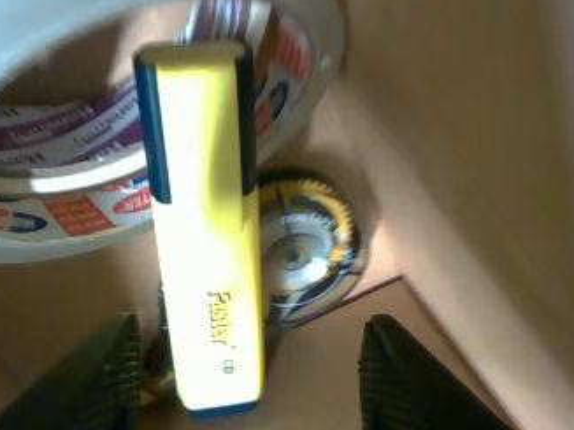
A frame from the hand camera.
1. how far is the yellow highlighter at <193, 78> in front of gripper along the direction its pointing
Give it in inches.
The yellow highlighter at <193, 78>: 1.4 in.
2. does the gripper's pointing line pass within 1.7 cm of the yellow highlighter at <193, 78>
Nope
